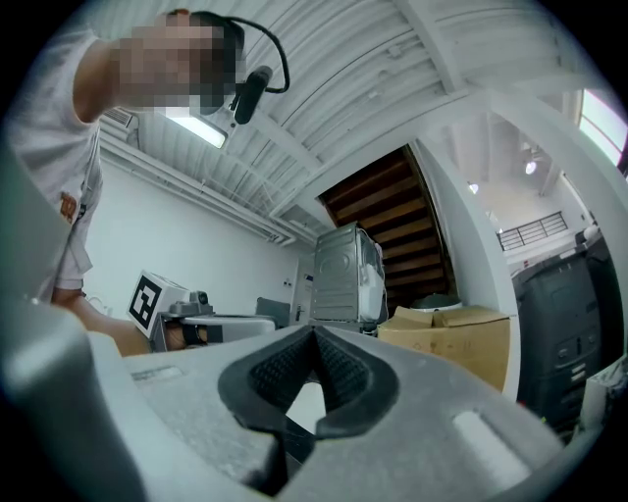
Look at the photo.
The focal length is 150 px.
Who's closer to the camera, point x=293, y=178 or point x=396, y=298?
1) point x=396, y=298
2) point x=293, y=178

2) point x=293, y=178

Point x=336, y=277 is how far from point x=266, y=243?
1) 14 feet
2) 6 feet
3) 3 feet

2) 6 feet

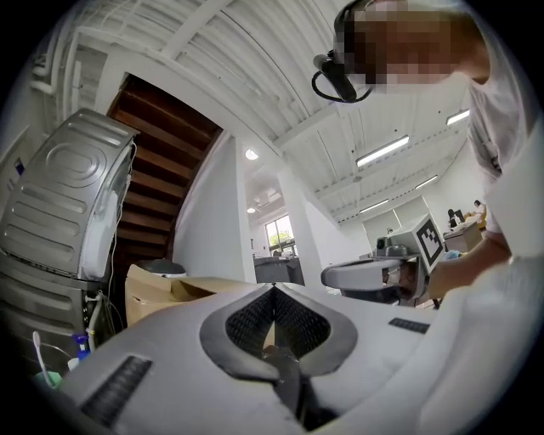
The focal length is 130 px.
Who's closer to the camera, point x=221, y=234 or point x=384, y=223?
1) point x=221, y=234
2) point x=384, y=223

1) point x=221, y=234

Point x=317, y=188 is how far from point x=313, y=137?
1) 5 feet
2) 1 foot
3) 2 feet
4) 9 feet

1) 5 feet

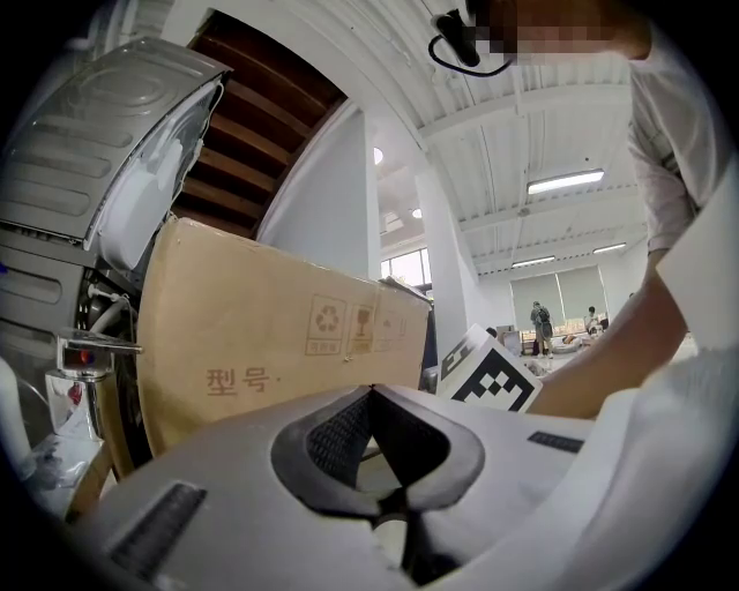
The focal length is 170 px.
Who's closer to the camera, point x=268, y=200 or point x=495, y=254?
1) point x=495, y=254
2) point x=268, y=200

2) point x=268, y=200

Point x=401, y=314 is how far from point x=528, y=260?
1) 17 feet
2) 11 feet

1) 17 feet

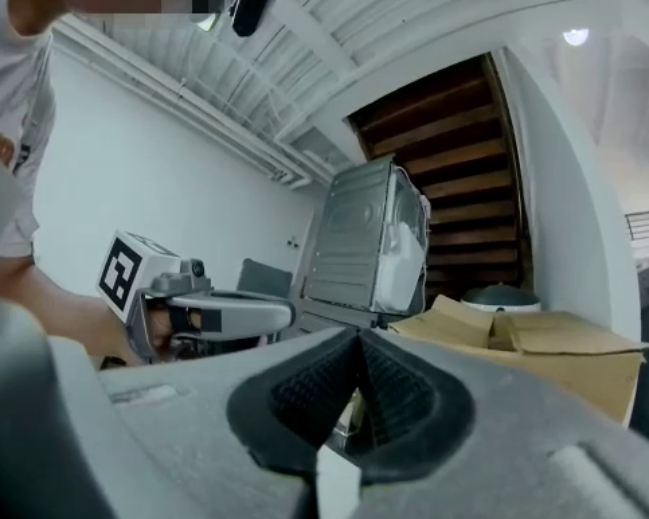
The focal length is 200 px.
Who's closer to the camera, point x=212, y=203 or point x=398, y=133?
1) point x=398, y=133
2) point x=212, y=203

1) point x=398, y=133

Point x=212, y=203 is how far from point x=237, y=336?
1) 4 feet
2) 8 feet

2) 8 feet

